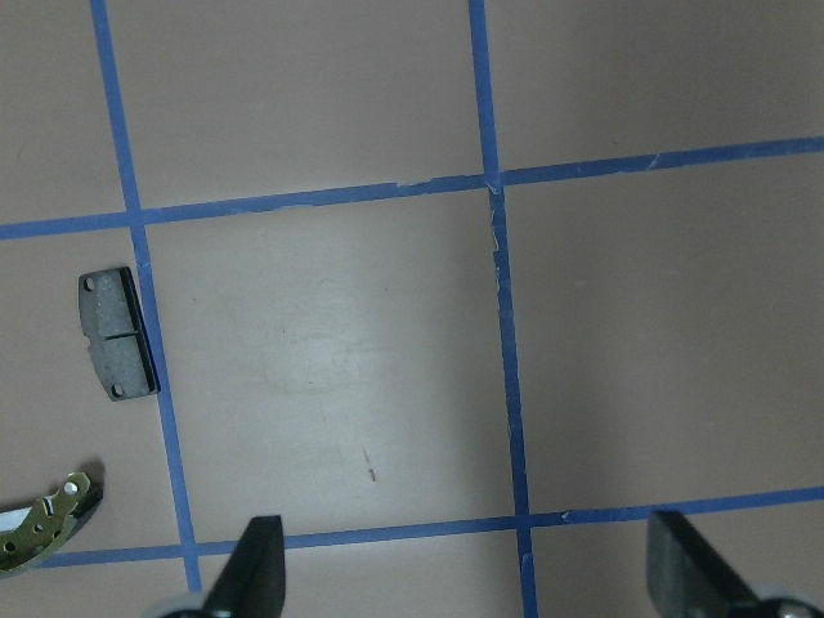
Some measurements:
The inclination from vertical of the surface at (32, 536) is 72 deg.
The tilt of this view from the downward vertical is 8 deg.
